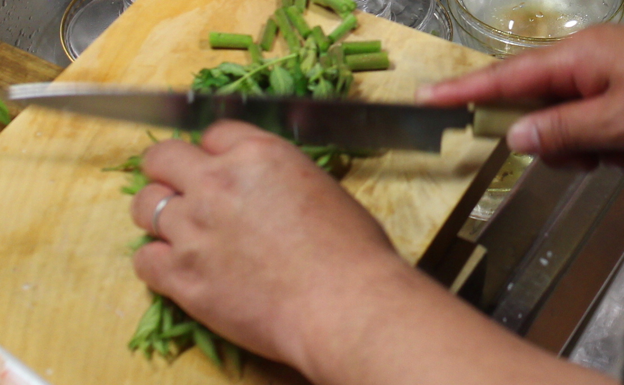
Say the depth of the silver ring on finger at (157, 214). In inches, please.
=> Close to 15.7 in.
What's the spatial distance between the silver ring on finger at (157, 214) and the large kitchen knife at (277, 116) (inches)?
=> Around 3.1 in.
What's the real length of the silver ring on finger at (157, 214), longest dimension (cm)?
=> That's around 2.0 cm.
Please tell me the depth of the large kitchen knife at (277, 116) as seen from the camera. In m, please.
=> I'd say 0.428 m.
